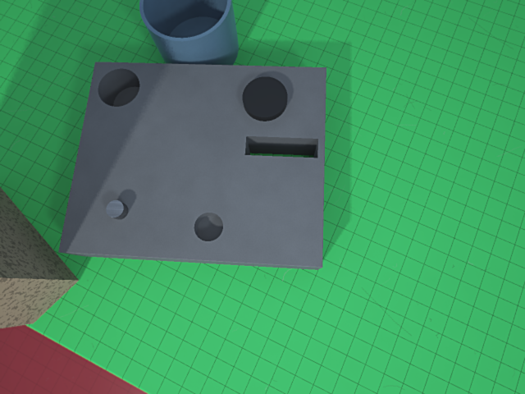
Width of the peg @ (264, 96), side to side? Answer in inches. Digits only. 1.5
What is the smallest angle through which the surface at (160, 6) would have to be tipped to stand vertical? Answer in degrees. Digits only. 0
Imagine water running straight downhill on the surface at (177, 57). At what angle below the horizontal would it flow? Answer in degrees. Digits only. 89
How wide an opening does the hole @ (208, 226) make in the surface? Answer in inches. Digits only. 0.9
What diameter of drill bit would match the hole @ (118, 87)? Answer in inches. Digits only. 1.5
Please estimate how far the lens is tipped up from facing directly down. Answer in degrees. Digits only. 14
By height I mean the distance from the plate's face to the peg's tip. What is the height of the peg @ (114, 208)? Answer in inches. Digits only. 0.4
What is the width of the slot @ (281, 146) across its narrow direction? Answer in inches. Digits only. 0.7
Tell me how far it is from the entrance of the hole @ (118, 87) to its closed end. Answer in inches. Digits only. 1.2
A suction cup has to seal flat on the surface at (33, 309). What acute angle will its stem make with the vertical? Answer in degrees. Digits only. 90
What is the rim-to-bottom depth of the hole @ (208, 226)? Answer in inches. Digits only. 0.5
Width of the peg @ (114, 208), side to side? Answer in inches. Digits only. 0.6
